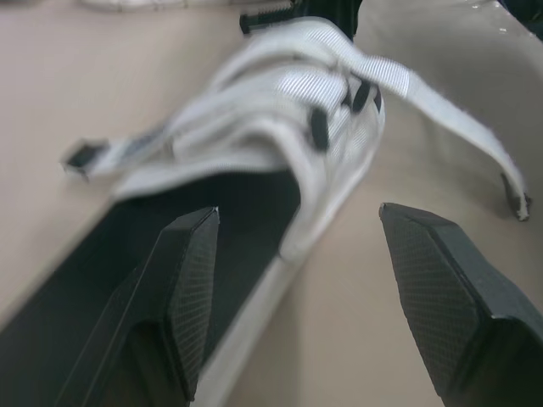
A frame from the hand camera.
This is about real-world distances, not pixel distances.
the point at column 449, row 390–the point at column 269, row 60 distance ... 137 millimeters
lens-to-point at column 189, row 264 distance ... 72 millimeters
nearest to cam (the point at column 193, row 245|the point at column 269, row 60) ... The point at column 193, row 245
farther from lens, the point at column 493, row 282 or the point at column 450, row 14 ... The point at column 450, row 14
